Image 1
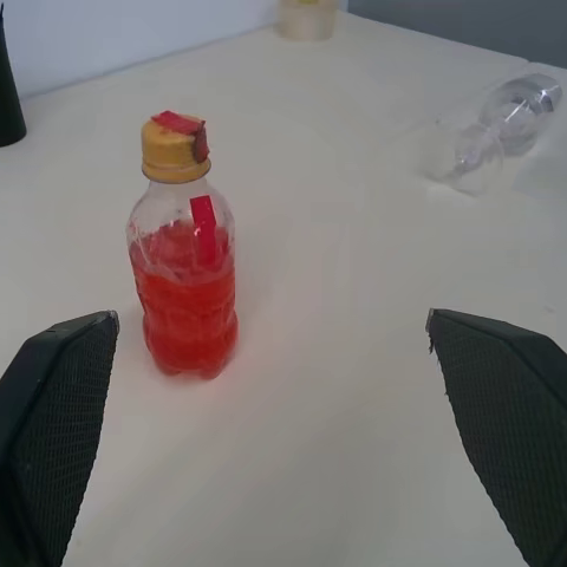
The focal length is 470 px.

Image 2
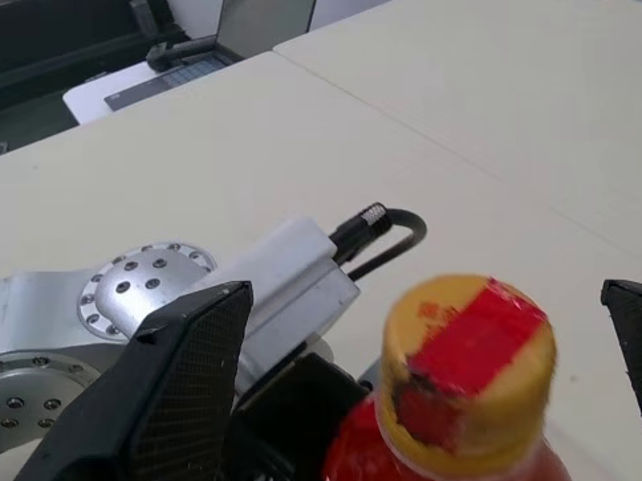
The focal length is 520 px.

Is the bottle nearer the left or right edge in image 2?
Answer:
right
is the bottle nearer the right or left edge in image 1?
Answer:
left
